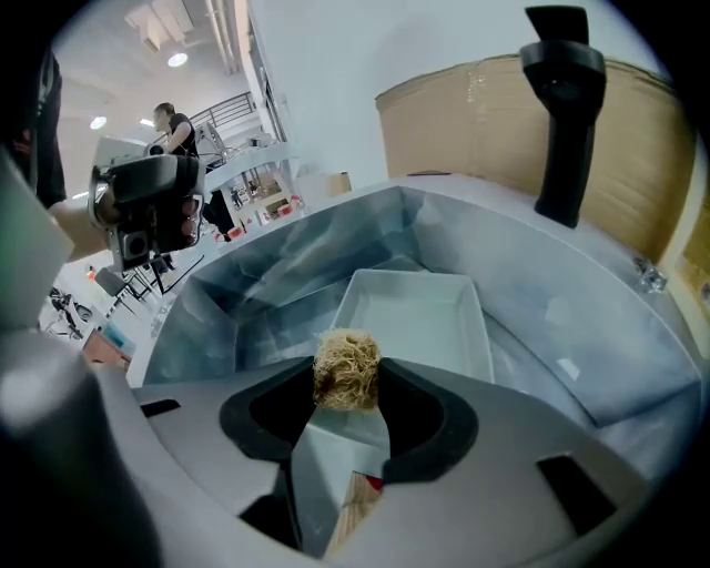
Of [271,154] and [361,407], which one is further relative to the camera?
[271,154]

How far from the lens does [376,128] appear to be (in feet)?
1.31

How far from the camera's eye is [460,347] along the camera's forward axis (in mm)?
164

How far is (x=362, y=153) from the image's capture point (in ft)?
1.77

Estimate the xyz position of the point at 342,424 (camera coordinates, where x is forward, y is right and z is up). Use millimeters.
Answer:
(132, -11, -141)

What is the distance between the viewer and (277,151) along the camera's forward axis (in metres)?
0.81

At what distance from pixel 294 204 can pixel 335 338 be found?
75.9 centimetres

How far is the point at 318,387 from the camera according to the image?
83 mm

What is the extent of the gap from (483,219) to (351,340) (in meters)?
0.17

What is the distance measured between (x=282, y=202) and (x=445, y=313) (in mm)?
1197

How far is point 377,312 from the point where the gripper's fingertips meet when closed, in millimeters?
126

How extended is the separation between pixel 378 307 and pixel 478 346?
0.13 meters

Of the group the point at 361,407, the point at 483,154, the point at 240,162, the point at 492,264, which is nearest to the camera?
the point at 361,407

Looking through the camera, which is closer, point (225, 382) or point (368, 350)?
point (225, 382)

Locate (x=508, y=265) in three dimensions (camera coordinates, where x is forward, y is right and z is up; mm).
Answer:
(133, 156, 13)

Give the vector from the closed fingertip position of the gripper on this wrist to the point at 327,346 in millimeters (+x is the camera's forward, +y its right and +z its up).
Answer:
(-16, -8, 15)

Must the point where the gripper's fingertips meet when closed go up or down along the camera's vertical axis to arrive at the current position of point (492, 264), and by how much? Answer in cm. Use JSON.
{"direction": "up", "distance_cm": 6.9}

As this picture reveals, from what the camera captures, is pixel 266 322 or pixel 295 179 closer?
pixel 266 322

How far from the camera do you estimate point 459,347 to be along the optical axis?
0.17 meters

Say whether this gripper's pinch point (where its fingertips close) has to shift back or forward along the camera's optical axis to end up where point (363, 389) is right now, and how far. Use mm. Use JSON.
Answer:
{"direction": "back", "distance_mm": 25}

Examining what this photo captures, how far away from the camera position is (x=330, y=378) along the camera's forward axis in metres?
0.08

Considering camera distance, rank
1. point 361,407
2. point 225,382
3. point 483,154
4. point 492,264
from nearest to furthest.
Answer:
point 225,382 → point 361,407 → point 492,264 → point 483,154

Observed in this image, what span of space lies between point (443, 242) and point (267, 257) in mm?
240

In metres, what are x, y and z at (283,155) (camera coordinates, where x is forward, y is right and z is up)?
(0.841, -0.428, 0.748)

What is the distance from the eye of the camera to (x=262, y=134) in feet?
3.10

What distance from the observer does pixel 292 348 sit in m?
0.20

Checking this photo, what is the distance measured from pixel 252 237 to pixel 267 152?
0.99 metres
